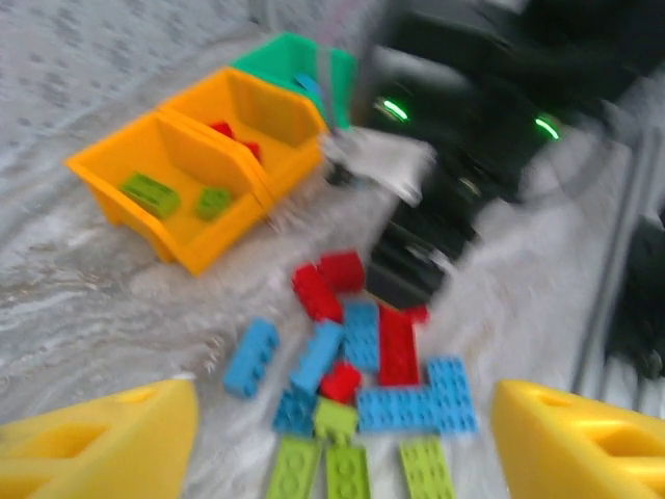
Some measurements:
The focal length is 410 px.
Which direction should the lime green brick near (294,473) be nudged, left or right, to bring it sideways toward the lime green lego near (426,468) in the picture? right
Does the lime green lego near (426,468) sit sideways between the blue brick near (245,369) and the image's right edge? yes
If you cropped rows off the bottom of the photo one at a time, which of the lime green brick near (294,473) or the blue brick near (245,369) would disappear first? the lime green brick
